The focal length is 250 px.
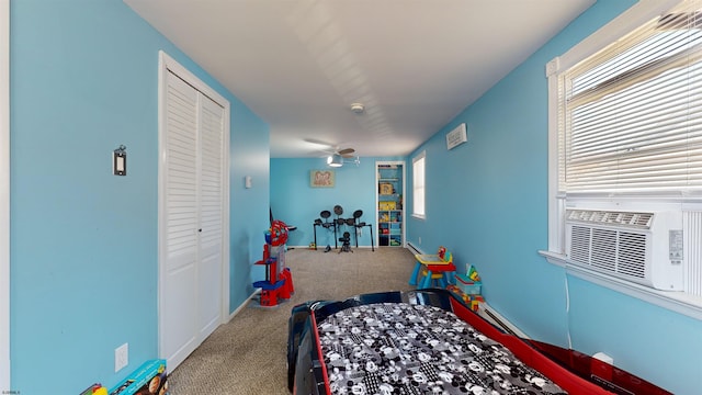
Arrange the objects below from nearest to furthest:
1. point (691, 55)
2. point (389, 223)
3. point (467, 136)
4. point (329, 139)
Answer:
point (691, 55) < point (467, 136) < point (329, 139) < point (389, 223)

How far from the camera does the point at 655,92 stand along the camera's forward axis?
122cm

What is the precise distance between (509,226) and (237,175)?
114 inches

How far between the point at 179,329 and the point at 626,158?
3.18m

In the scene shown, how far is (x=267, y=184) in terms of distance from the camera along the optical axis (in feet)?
12.2

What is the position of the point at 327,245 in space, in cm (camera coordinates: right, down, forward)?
(-63, 128, 675)

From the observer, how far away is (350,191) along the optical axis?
6.89m

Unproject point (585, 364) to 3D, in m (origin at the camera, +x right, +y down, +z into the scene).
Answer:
(1.28, 0.91, 1.38)

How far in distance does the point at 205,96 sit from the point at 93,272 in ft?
5.48

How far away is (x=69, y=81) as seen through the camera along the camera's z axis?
123 cm

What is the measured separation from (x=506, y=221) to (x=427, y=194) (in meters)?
2.73

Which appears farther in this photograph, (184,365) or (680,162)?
(184,365)

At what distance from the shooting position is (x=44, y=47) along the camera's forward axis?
1130 millimetres

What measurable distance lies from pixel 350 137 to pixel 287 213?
3183 mm

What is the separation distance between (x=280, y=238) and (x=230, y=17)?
2329mm

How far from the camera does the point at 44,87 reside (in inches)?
44.3

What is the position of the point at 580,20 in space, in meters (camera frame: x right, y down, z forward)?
(1.44, -1.11, 1.58)

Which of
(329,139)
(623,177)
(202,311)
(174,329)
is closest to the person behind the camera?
(623,177)

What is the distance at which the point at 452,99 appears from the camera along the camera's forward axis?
2.93m

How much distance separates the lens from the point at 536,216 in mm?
1969

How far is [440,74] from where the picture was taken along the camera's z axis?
2.33 meters

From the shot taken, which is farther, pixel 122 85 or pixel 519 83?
pixel 519 83
